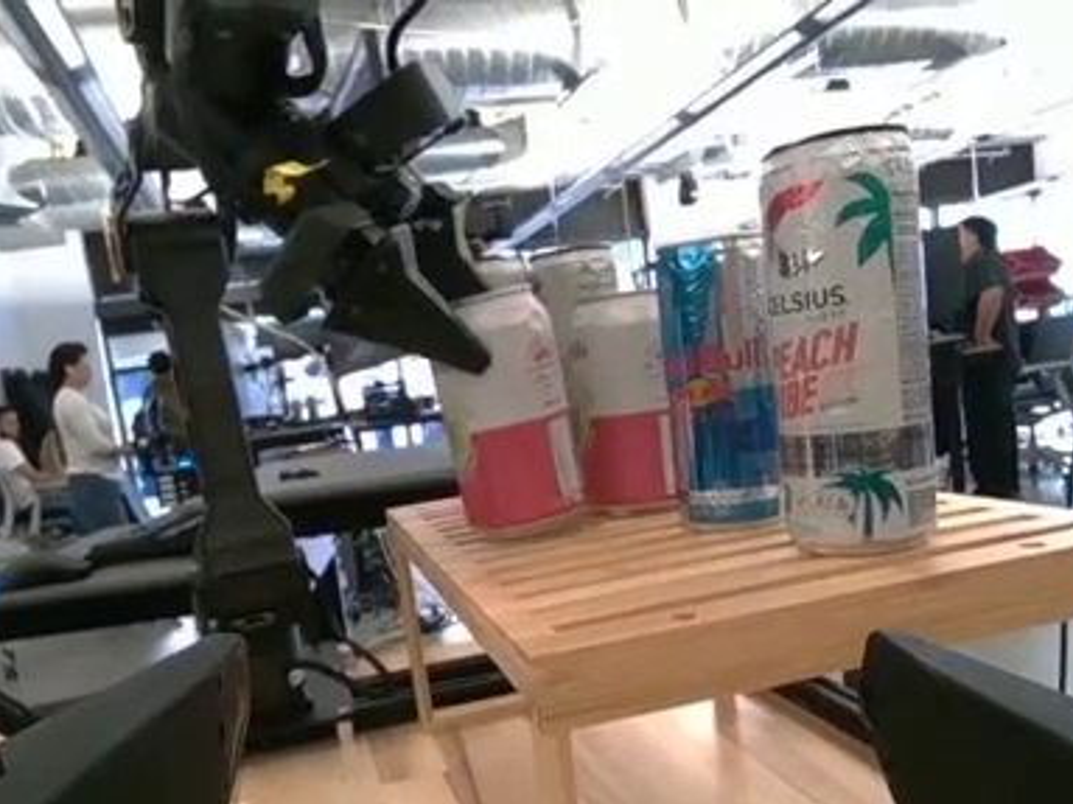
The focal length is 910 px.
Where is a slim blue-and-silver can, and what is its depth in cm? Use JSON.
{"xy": [729, 379], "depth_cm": 41.4}
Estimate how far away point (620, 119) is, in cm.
480.4
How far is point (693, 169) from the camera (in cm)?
500.1
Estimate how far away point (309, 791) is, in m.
0.602
